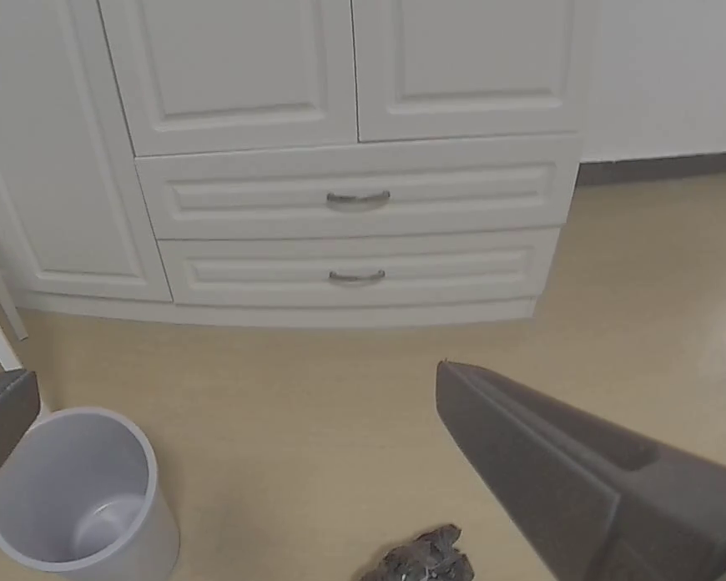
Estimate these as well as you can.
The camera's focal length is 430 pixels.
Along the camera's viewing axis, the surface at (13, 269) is 33.1 inches out.
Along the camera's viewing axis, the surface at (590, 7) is 22.7 inches out.
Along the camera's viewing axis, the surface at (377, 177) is 28.8 inches out.
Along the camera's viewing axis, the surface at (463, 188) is 30.0 inches out.
